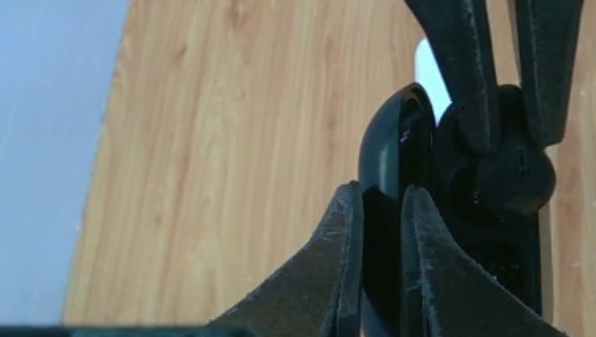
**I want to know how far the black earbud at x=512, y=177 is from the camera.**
14.6 cm

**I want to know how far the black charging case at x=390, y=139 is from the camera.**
14.8 cm

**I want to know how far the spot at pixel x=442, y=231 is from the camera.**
11.4 cm

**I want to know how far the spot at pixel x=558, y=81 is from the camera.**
10.8 cm

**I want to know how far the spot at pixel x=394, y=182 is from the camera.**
14.3 cm

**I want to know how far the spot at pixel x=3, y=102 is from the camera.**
59.9 cm

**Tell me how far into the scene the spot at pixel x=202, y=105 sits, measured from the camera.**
59.7 cm

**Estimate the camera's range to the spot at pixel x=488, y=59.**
10.6 cm

